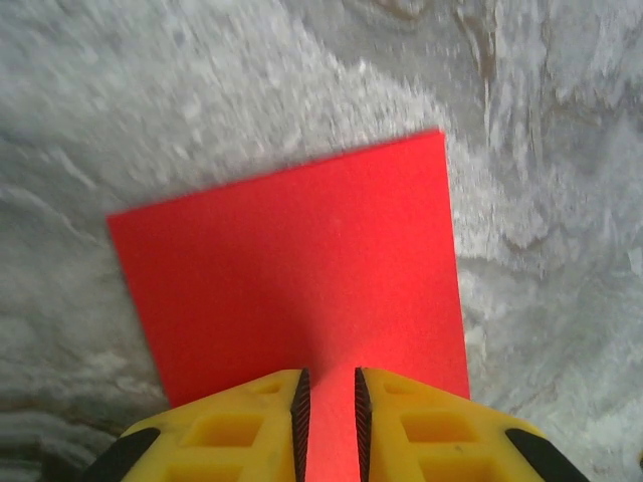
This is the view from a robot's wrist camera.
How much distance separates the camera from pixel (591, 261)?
21cm
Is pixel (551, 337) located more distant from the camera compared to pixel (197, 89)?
Yes
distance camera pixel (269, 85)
8cm
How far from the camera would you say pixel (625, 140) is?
23cm
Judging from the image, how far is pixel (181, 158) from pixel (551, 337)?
19cm
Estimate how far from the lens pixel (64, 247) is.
6cm
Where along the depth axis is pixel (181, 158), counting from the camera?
7cm
